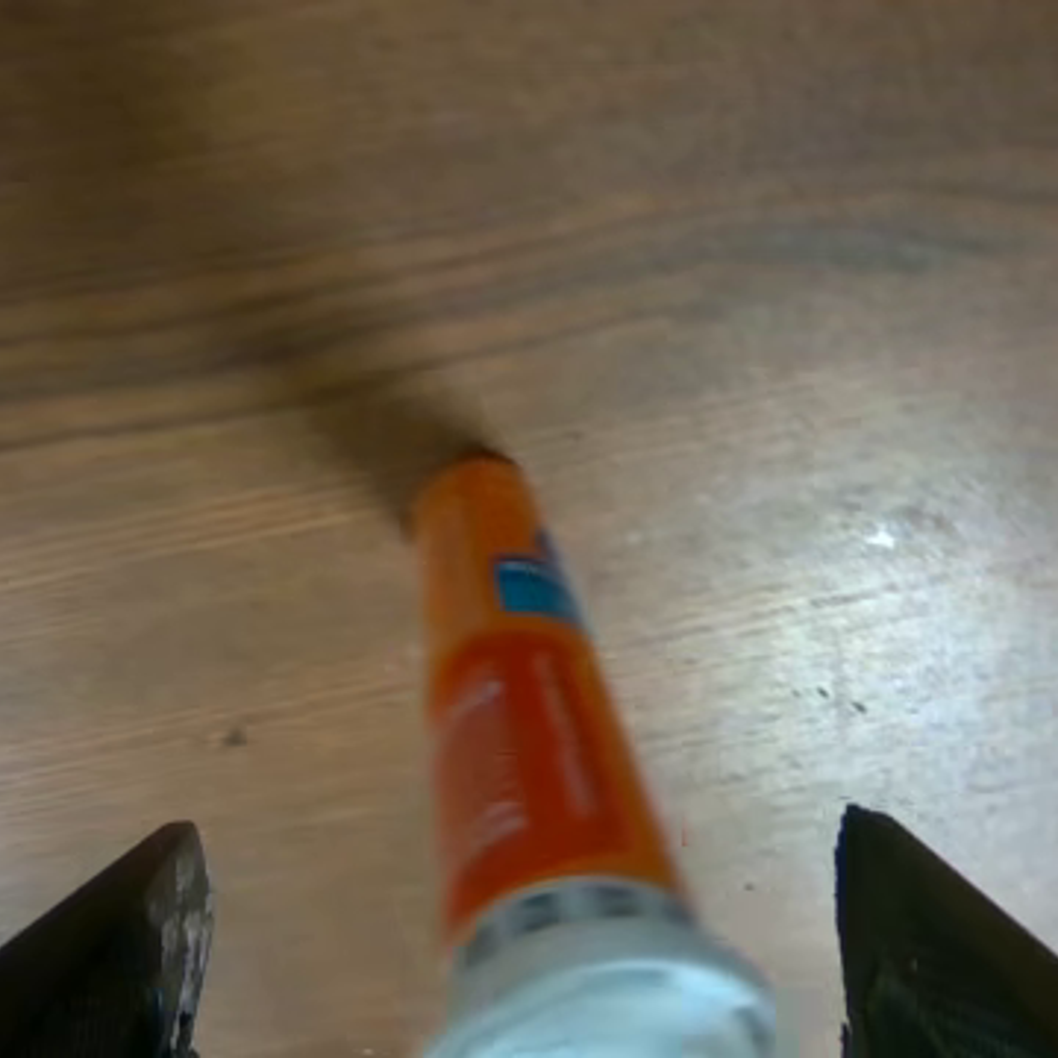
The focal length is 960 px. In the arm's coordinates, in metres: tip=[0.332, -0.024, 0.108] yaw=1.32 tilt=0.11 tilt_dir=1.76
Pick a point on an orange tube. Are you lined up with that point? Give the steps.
Orange tube: at (542, 806)
Where the gripper would land: (483, 876)
Offset right in the picture ≈ 0.007 m
Offset up in the picture ≈ 0.004 m
Picture right, in the arm's axes = (cos(yaw), sin(yaw)) = (cos(1.32), sin(1.32)) = (0.248, 0.969)
Picture up, in the arm's axes = (-sin(yaw), cos(yaw)) = (-0.969, 0.248)
Move = offset right × picture right + offset up × picture up = 0.007 × (0.248, 0.969) + 0.004 × (-0.969, 0.248) = (-0.002, 0.008) m
Goal = tip + move = (0.332, -0.024) + (-0.002, 0.008) = (0.330, -0.016) m
Distance to move = √((-0.002)² + 0.008²) = 0.008 m
Lined up (within 0.02 m)? 0.008 < 0.02, so yes
